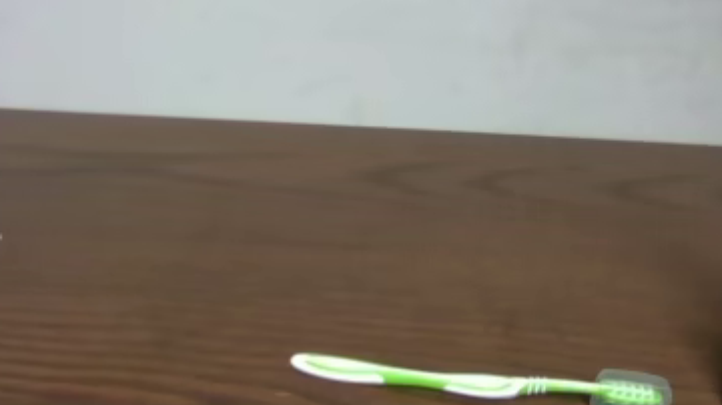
> Guess how far point (77, 77) is from the lens.
Its depth is about 24.9 inches.
> ok so point (253, 255) and point (534, 159), which one is further away from the camera in this shot
Point (534, 159) sits farther back.
> depth from camera for point (83, 163)
22.1 inches or so.
> If I'm looking through this camera, how far away is the green toothbrush @ (472, 385)?
Its depth is about 12.7 inches.
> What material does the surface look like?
Wood
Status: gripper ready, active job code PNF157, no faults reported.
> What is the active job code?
The active job code is PNF157.
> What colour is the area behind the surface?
It is a pale greyish white.
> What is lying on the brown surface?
Toothbrush
